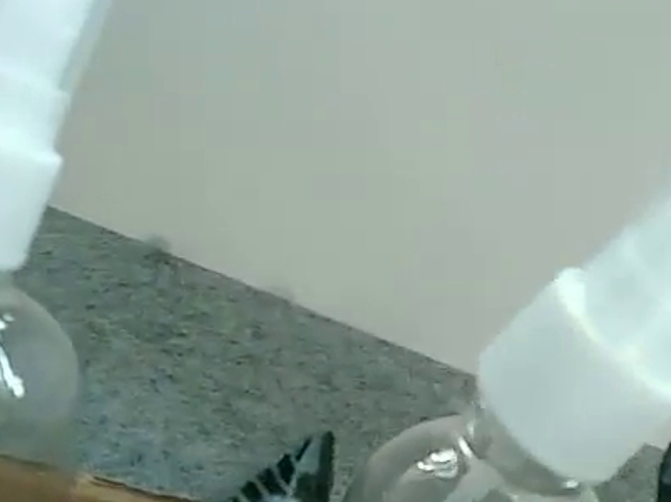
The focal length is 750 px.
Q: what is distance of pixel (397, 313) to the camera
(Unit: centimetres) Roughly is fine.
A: Its depth is about 33cm.
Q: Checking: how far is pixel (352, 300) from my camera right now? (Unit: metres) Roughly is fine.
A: Close to 0.34m.
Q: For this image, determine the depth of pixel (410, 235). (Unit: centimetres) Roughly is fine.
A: Somewhere near 32cm.
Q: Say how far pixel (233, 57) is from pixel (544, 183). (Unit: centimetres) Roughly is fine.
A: About 14cm.
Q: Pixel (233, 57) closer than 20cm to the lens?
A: No
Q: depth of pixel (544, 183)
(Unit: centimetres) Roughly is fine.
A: 29cm.
